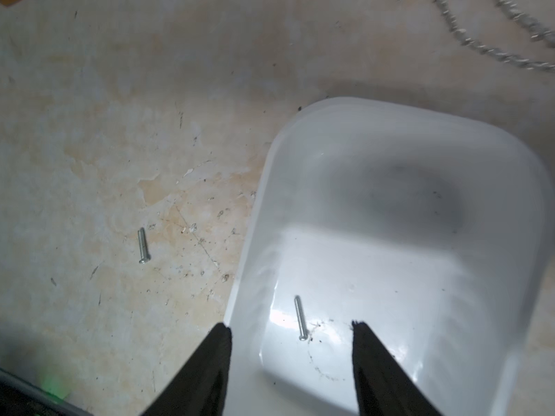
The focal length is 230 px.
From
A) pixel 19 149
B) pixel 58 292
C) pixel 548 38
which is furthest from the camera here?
pixel 19 149

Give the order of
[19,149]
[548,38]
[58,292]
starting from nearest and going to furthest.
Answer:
[548,38], [58,292], [19,149]

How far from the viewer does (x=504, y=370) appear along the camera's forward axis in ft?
0.426

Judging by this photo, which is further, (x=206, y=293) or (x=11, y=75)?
(x=11, y=75)

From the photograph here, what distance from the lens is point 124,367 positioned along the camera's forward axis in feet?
0.835

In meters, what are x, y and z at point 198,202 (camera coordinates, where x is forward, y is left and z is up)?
(0.239, 0.080, 0.006)

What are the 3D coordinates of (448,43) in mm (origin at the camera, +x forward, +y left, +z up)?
(187, -140, 126)

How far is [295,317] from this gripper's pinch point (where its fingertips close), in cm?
12.1

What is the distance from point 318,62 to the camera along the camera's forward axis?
0.213 metres

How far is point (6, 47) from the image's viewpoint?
31.9 centimetres

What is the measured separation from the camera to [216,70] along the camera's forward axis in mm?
239

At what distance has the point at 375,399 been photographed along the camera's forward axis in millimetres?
71

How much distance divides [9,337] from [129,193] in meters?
0.238

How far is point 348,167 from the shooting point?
20.2cm

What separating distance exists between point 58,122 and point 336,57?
0.335m

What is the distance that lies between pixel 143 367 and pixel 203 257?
12.9 centimetres

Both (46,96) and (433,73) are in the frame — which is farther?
(46,96)

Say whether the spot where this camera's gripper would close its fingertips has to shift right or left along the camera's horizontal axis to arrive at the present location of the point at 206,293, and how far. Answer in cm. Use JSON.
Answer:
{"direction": "left", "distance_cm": 7.2}

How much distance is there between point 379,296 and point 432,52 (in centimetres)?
19.4

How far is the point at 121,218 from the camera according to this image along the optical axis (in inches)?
10.31

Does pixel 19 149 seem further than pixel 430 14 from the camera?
Yes

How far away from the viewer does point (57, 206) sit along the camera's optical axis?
0.286m

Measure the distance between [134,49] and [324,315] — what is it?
0.334m

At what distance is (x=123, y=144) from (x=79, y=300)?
17.4 cm

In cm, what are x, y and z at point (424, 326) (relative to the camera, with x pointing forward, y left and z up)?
(18.4, -11.6, -8.7)

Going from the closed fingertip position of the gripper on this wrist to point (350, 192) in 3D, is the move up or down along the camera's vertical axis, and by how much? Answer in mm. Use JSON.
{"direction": "up", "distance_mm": 62}

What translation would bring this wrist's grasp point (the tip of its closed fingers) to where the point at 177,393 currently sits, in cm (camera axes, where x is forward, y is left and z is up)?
(-3.4, 2.8, 0.4)
